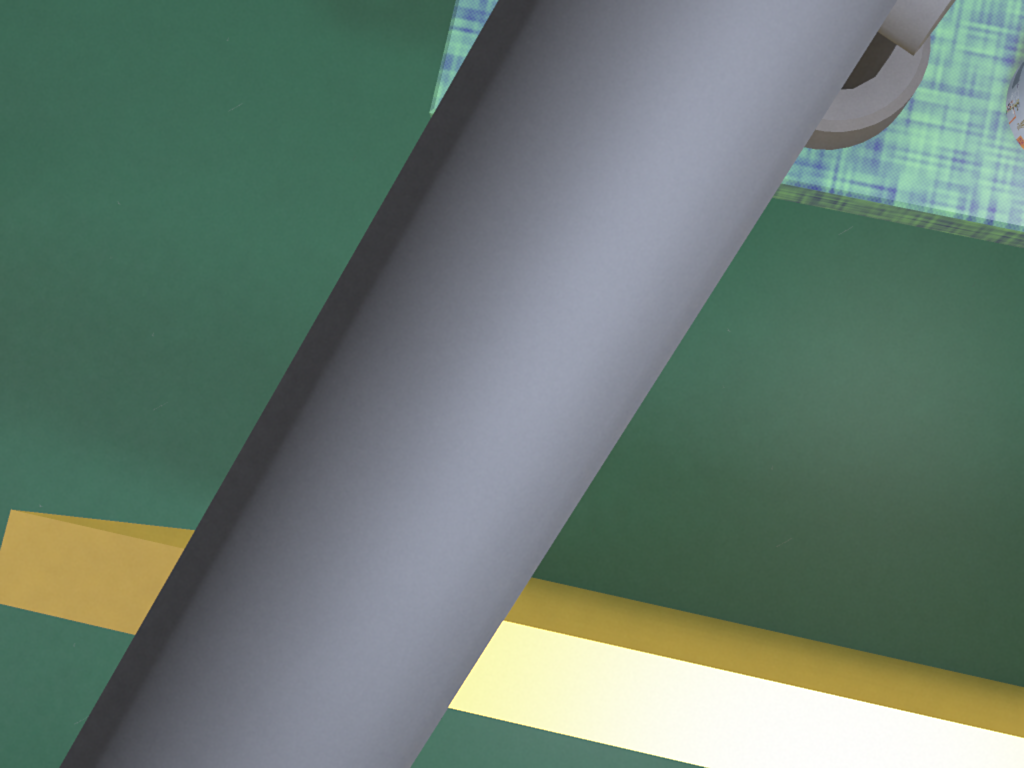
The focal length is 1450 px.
> Under 80 mm from the camera, the spot at (511,289)? (Y/N)
N.
> Which lies at the greater depth: the spot at (595,111) or the spot at (864,70)?
The spot at (864,70).
> How far do you reckon the spot at (891,27) is from the spot at (864,70)?
About 90 mm.
> How far is the spot at (595,111) located from the spot at (511,289)?
About 26 mm.
> For the log: distance between the spot at (429,238) and the spot at (26,332)?
About 1277 mm.
